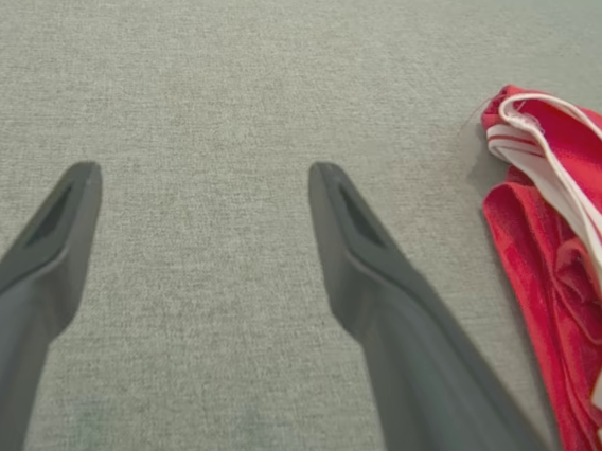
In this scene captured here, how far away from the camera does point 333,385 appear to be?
6.88 inches

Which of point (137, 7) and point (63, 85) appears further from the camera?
point (137, 7)

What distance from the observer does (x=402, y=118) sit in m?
0.270

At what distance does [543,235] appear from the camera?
219 mm

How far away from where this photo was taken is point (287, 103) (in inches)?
10.15

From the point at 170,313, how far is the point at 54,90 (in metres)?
0.130

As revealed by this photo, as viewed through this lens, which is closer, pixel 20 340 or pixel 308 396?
pixel 20 340

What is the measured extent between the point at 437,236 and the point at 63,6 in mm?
245

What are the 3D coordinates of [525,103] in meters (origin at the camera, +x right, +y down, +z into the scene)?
(0.099, -0.056, 0.250)

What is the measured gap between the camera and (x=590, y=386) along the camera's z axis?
193mm

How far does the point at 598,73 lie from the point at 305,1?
7.47 inches

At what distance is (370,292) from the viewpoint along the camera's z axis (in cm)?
8.4

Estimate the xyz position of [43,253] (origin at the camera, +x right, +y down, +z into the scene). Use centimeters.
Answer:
(-3.9, 0.5, 7.5)

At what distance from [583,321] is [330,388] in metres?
0.094

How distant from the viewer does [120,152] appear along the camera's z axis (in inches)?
8.22

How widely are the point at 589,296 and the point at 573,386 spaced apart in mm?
34

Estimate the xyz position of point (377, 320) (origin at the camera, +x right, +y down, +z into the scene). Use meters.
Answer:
(0.011, 0.014, 0.083)

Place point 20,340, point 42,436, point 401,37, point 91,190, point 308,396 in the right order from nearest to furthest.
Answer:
point 20,340 → point 91,190 → point 42,436 → point 308,396 → point 401,37

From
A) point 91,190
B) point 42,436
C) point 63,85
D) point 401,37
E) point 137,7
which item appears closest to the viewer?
point 91,190

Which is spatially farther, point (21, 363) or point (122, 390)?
point (122, 390)

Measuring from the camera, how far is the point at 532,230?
0.730 feet

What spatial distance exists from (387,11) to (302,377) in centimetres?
28.5

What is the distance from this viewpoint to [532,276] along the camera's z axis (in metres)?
0.216
